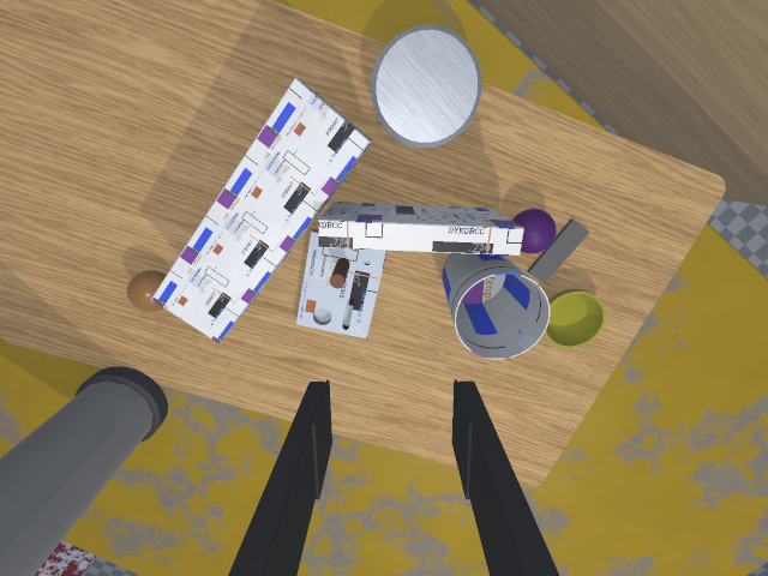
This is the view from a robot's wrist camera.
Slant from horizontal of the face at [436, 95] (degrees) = 0
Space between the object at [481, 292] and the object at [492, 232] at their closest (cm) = 0.9
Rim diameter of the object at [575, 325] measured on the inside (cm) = 5.5
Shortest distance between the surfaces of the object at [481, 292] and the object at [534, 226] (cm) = 1.3
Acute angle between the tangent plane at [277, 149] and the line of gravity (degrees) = 90
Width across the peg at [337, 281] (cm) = 1.3
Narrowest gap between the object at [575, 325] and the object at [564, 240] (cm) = 1.3
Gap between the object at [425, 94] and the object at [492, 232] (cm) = 5.0
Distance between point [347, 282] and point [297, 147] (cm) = 14.1
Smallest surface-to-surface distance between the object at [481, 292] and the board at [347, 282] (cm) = 5.7
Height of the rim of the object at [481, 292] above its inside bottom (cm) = 9.8
